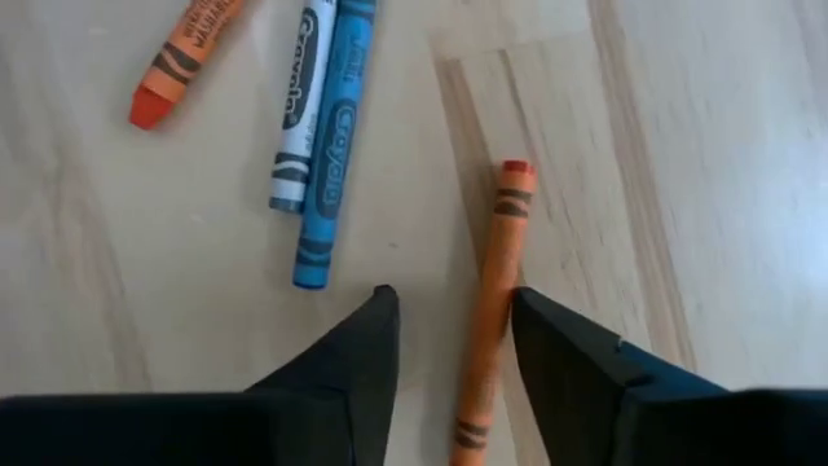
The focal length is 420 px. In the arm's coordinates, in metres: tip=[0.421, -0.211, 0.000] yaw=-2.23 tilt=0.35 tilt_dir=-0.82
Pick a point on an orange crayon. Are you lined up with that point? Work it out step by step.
Orange crayon: at (188, 47)
Going straight down, the gripper lands at: (461, 302)
Offset right in the picture ≈ -0.067 m
Offset up in the picture ≈ 0.062 m
Picture right, in the arm's axes = (cos(yaw), sin(yaw)) = (cos(-2.23), sin(-2.23)) = (-0.612, -0.790)
Picture up, in the arm's axes = (-sin(yaw), cos(yaw)) = (0.790, -0.612)
Move = offset right × picture right + offset up × picture up = -0.067 × (-0.612, -0.790) + 0.062 × (0.790, -0.612) = (0.090, 0.015) m
New position = tip + move = (0.421, -0.211) + (0.090, 0.015) = (0.511, -0.196) m
Length of the move = √(0.090² + 0.015²) = 0.091 m
Lined up (within 0.02 m)? 0.091 ≥ 0.02, so no
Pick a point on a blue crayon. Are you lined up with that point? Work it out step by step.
Blue crayon: at (357, 49)
Going straight down, the gripper lands at: (461, 302)
Offset right in the picture ≈ -0.027 m
Offset up in the picture ≈ 0.063 m
Picture right, in the arm's axes = (cos(yaw), sin(yaw)) = (cos(-2.23), sin(-2.23)) = (-0.612, -0.790)
Picture up, in the arm's axes = (-sin(yaw), cos(yaw)) = (0.790, -0.612)
Move = offset right × picture right + offset up × picture up = -0.027 × (-0.612, -0.790) + 0.063 × (0.790, -0.612) = (0.066, -0.017) m
New position = tip + move = (0.421, -0.211) + (0.066, -0.017) = (0.487, -0.228) m
Length of the move = √(0.066² + (-0.017)²) = 0.068 m
Lined up (within 0.02 m)? 0.068 ≥ 0.02, so no
